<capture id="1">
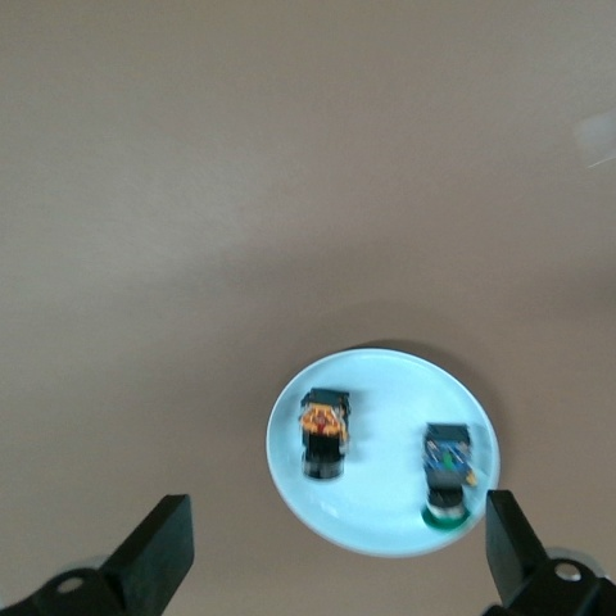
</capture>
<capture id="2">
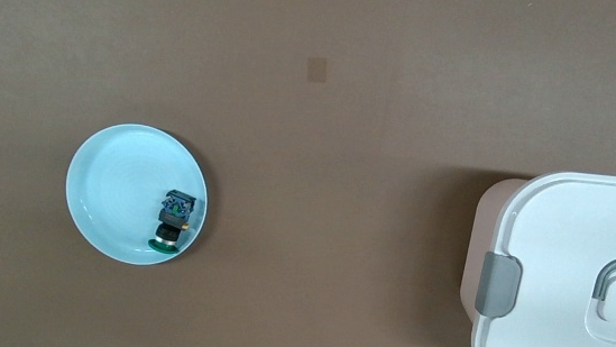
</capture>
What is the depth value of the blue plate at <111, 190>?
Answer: About 567mm
